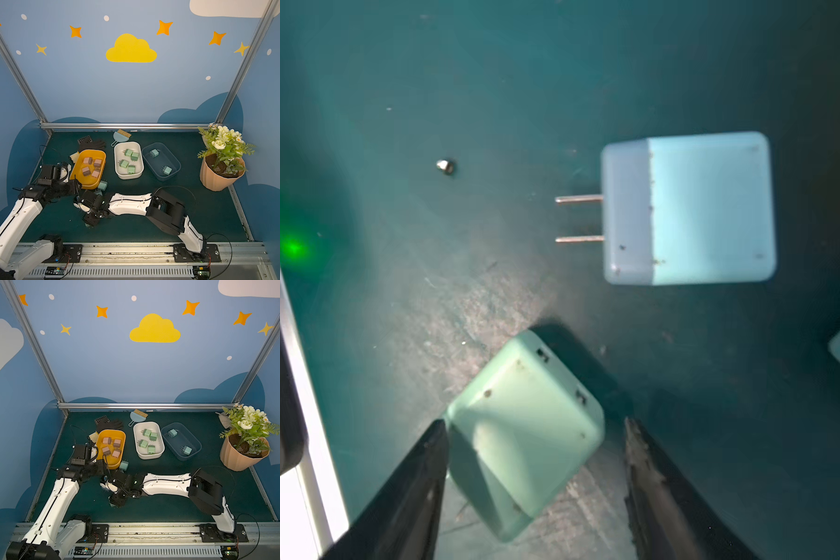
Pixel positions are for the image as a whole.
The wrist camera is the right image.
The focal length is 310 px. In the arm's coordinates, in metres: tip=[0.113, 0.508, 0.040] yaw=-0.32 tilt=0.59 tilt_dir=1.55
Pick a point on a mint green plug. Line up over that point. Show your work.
Mint green plug: pixel (523, 432)
Where the gripper would land: (543, 449)
Error right in the image: about -0.005 m
Error up in the image: about 0.006 m
Image right, in the arm's axes = (cos(yaw), sin(yaw)) = (cos(-0.32), sin(-0.32)) = (0.949, -0.315)
Image up, in the arm's axes = (-sin(yaw), cos(yaw)) = (0.315, 0.949)
Move = error right * image right + error up * image up = -0.005 * (0.949, -0.315) + 0.006 * (0.315, 0.949) = (-0.003, 0.007) m
Goal = tip + move = (0.113, 0.508) + (-0.003, 0.007) = (0.110, 0.515) m
Length of the move = sqrt((-0.003)^2 + 0.007^2) = 0.008 m
Lined up before moving (within 0.02 m)? 0.008 < 0.02, so yes
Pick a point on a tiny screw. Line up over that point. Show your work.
Tiny screw: pixel (446, 166)
Where the gripper would land: (543, 449)
Error right in the image: about -0.046 m
Error up in the image: about 0.094 m
Image right, in the arm's axes = (cos(yaw), sin(yaw)) = (cos(-0.32), sin(-0.32)) = (0.949, -0.315)
Image up, in the arm's axes = (-sin(yaw), cos(yaw)) = (0.315, 0.949)
Move = error right * image right + error up * image up = -0.046 * (0.949, -0.315) + 0.094 * (0.315, 0.949) = (-0.014, 0.104) m
Goal = tip + move = (0.113, 0.508) + (-0.014, 0.104) = (0.099, 0.612) m
Length of the move = sqrt((-0.014)^2 + 0.104^2) = 0.105 m
Lined up before moving (within 0.02 m)? 0.105 >= 0.02, so no
